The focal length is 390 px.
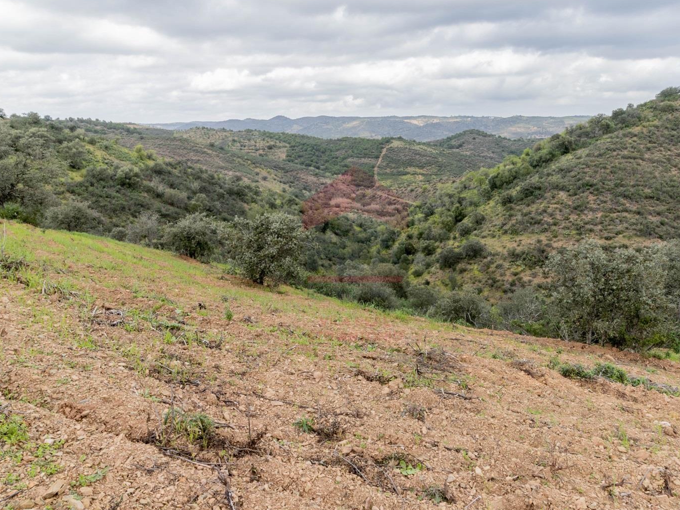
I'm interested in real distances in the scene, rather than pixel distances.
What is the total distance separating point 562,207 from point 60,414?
42.3 m

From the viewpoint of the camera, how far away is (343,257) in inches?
1653

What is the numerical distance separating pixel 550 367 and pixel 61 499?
7.84 meters

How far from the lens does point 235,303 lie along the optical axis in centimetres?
1033

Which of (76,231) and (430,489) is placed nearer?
(430,489)

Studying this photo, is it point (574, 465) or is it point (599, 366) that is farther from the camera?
point (599, 366)

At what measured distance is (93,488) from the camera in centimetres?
301

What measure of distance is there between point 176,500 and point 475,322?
20.4m

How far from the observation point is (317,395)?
521cm

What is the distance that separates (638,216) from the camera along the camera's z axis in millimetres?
33438

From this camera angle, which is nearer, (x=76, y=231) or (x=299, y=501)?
(x=299, y=501)

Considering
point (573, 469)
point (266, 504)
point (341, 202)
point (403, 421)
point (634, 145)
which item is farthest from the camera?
point (634, 145)

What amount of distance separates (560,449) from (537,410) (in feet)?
3.77

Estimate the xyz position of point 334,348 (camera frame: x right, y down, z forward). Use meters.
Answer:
(-0.09, 1.76, 7.36)

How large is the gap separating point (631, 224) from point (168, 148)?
69.4 metres

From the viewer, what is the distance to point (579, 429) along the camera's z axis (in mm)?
4865

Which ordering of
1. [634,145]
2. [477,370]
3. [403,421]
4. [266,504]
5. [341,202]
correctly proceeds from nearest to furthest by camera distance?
[266,504]
[403,421]
[477,370]
[341,202]
[634,145]

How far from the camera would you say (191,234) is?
23.7 meters

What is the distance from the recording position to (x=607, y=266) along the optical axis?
34.8 feet

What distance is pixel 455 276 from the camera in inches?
1419

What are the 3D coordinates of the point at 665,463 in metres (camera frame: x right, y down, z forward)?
(3.56, 2.28, 4.15)

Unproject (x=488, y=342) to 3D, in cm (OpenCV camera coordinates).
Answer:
(388, 228, 1008)

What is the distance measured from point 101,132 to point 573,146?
80.5 meters
